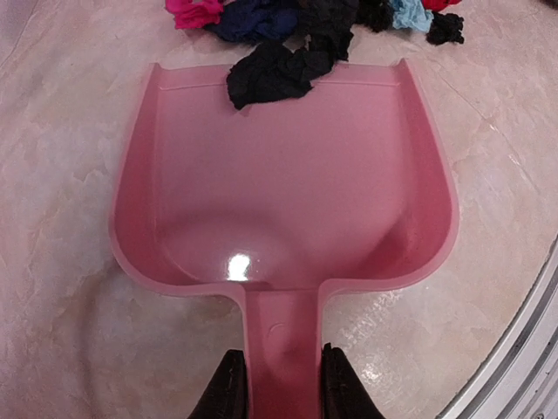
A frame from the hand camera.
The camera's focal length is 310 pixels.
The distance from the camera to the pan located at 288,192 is 14.3 centimetres.
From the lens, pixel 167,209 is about 14.4 centimetres away.
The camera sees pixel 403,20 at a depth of 15.0 centimetres.
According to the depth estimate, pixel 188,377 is 13.1 centimetres from the camera.
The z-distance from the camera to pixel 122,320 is 13.5 centimetres.
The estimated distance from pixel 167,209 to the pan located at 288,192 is 5.9 centimetres.
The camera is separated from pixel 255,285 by 13.4 centimetres.
